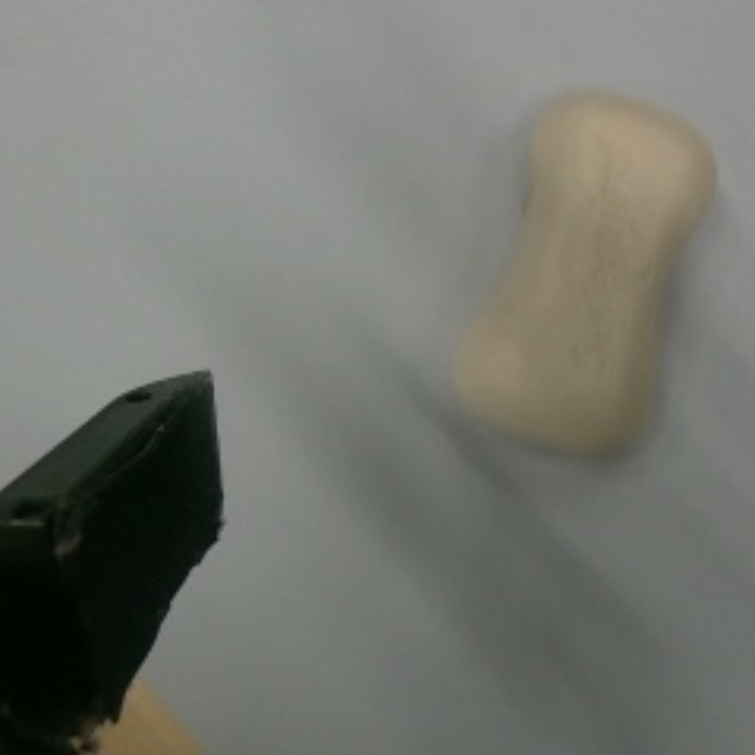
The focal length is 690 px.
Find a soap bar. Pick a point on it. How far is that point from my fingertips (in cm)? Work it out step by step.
Where the fingertips would meet: at (490, 416), depth ≈ 11.2 cm
Soap bar: at (555, 357), depth ≈ 16.2 cm
Forward = object depth − fingertip depth = 16.2 − 11.2 = 5.0 cm
Right of the fingertips ≈ 1.9 cm
Down from the fingertips ≈ -1.1 cm
Total distance = √(forward² + right² + down²) = √(5.0² + 1.9² + (-1.1)²) = 5.5 cm
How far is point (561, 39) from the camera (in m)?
0.206
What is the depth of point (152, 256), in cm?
19.1
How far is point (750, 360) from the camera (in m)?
0.197
